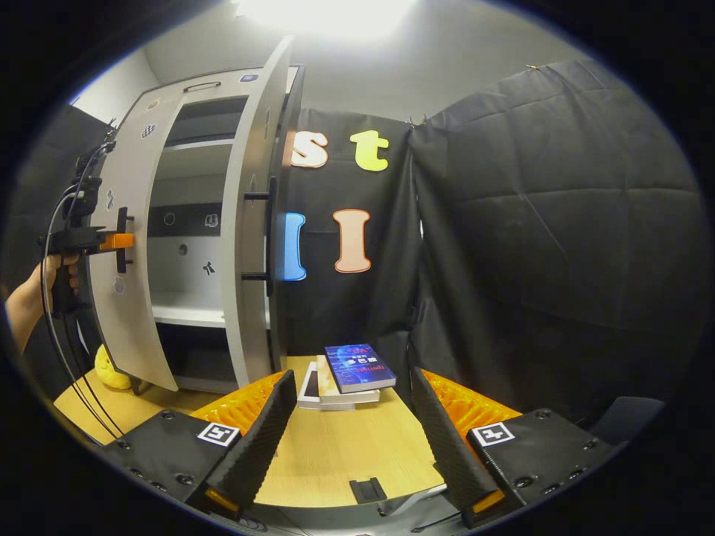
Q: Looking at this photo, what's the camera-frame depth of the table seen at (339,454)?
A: approx. 45.0 centimeters
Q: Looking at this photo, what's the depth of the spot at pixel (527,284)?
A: approx. 57.9 centimeters
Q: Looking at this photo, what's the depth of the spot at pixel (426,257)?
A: approx. 109.2 centimeters
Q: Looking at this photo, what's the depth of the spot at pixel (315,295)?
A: approx. 108.7 centimeters
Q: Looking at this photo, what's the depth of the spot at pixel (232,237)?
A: approx. 20.6 centimeters
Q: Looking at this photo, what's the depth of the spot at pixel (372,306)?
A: approx. 118.9 centimeters
